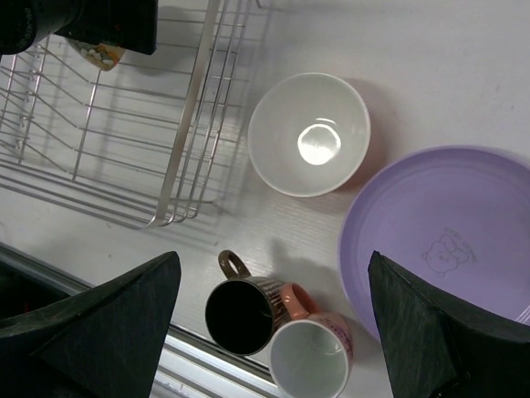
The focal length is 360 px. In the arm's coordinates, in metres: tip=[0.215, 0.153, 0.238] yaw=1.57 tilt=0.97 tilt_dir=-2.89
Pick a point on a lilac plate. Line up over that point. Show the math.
Lilac plate: pixel (467, 218)
Going straight down, the gripper lands at: (360, 247)
Offset right in the image ~ 0.099 m
Offset up in the image ~ 0.027 m
Image right, in the arm's axes = (cos(yaw), sin(yaw)) = (cos(1.57), sin(1.57)) = (0.001, 1.000)
Image up, in the arm's axes = (-sin(yaw), cos(yaw)) = (-1.000, 0.001)
Move = offset right * image right + offset up * image up = 0.099 * (0.001, 1.000) + 0.027 * (-1.000, 0.001) = (-0.027, 0.099) m
New position = tip + move = (0.215, 0.153) + (-0.027, 0.099) = (0.188, 0.252) m
Length of the move = sqrt((-0.027)**2 + 0.099**2) = 0.103 m
Already lined up (within 0.02 m)? 0.103 >= 0.02, so no
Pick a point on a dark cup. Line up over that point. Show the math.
Dark cup: pixel (244, 308)
Going straight down, the gripper lands at: (360, 247)
Offset right in the image ~ -0.110 m
Offset up in the image ~ -0.062 m
Image right, in the arm's axes = (cos(yaw), sin(yaw)) = (cos(1.57), sin(1.57)) = (0.001, 1.000)
Image up, in the arm's axes = (-sin(yaw), cos(yaw)) = (-1.000, 0.001)
Move = offset right * image right + offset up * image up = -0.110 * (0.001, 1.000) + (-0.062) * (-1.000, 0.001) = (0.062, -0.110) m
New position = tip + move = (0.215, 0.153) + (0.062, -0.110) = (0.277, 0.043) m
Length of the move = sqrt(0.062**2 + (-0.110)**2) = 0.126 m
Already lined up (within 0.02 m)? 0.126 >= 0.02, so no
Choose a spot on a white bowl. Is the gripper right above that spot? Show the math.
White bowl: pixel (309, 130)
Going straight down, the gripper lands at: (360, 247)
Offset right in the image ~ -0.052 m
Offset up in the image ~ 0.124 m
Image right, in the arm's axes = (cos(yaw), sin(yaw)) = (cos(1.57), sin(1.57)) = (0.001, 1.000)
Image up, in the arm's axes = (-sin(yaw), cos(yaw)) = (-1.000, 0.001)
Move = offset right * image right + offset up * image up = -0.052 * (0.001, 1.000) + 0.124 * (-1.000, 0.001) = (-0.124, -0.052) m
New position = tip + move = (0.215, 0.153) + (-0.124, -0.052) = (0.091, 0.101) m
Length of the move = sqrt((-0.124)**2 + (-0.052)**2) = 0.134 m
Lined up (within 0.02 m)? 0.134 >= 0.02, so no
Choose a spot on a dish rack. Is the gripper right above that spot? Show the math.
Dish rack: pixel (119, 145)
Going straight down, the gripper lands at: (360, 247)
Offset right in the image ~ -0.317 m
Offset up in the image ~ 0.131 m
Image right, in the arm's axes = (cos(yaw), sin(yaw)) = (cos(1.57), sin(1.57)) = (0.001, 1.000)
Image up, in the arm's axes = (-sin(yaw), cos(yaw)) = (-1.000, 0.001)
Move = offset right * image right + offset up * image up = -0.317 * (0.001, 1.000) + 0.131 * (-1.000, 0.001) = (-0.131, -0.317) m
New position = tip + move = (0.215, 0.153) + (-0.131, -0.317) = (0.084, -0.164) m
Length of the move = sqrt((-0.131)**2 + (-0.317)**2) = 0.343 m
Lined up (within 0.02 m)? 0.343 >= 0.02, so no
